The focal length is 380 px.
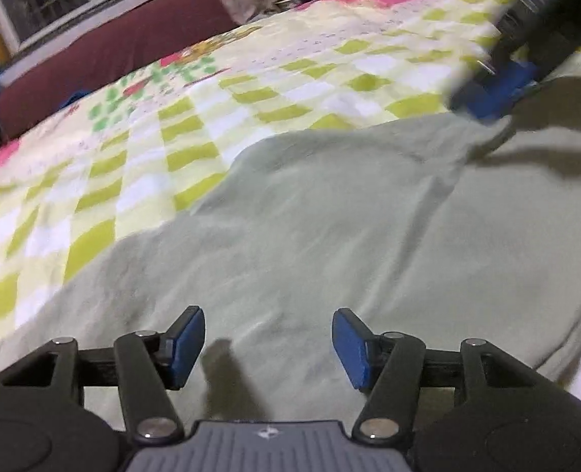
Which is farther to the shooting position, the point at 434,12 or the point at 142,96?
the point at 142,96

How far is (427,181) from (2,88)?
262.8cm

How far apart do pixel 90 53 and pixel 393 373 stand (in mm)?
2360

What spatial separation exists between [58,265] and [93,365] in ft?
0.794

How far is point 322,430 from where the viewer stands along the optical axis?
0.062 metres

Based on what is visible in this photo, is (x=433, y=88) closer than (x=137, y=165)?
Yes

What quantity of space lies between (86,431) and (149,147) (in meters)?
0.454

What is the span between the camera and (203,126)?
0.452 m

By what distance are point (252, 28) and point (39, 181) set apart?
81.7 centimetres

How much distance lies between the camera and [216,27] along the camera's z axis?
1939 millimetres

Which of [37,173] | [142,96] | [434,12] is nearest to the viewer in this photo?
[37,173]

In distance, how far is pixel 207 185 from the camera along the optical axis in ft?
1.015

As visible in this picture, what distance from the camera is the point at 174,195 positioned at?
1.031ft

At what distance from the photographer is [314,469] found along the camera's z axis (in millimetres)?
52

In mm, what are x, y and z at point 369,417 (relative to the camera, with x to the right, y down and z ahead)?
(16, 35, 65)

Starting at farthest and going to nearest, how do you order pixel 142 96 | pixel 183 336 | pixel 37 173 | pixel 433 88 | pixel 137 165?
pixel 142 96 > pixel 37 173 > pixel 137 165 > pixel 433 88 > pixel 183 336

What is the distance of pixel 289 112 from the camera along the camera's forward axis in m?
0.404

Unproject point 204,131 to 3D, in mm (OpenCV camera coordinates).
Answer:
(-103, -127, 439)

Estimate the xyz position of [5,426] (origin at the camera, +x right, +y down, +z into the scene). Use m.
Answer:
(-0.052, 0.036, 0.049)

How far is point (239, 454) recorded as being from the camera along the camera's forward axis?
0.180 ft

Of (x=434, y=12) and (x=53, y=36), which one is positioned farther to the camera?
(x=53, y=36)

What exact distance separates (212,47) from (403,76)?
76.3cm

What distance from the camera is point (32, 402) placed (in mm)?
57
